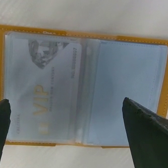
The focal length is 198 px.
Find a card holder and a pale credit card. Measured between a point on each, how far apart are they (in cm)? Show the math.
Card holder: at (84, 40), depth ≈ 16.3 cm
Pale credit card: at (44, 90), depth ≈ 16.5 cm
Difference in the image plane ≈ 5.3 cm
Depth difference = 16.5 - 16.3 = 0.2 cm
Distance = √(difference in the image plane² + depth difference²) = √(5.3² + 0.2²) = 5.3 cm
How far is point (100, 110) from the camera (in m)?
0.176
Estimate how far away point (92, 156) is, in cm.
19.0
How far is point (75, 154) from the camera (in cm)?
18.8
